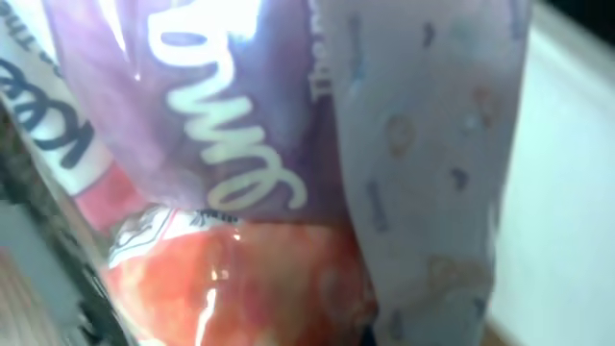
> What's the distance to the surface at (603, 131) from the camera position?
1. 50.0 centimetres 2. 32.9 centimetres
2.
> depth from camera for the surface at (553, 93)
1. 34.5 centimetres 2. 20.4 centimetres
1.
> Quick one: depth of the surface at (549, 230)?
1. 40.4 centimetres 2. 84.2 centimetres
1.
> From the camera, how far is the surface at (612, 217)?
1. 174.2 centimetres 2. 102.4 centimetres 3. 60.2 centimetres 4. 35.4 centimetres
4.
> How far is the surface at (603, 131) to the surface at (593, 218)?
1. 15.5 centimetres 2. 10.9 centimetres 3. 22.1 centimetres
2.
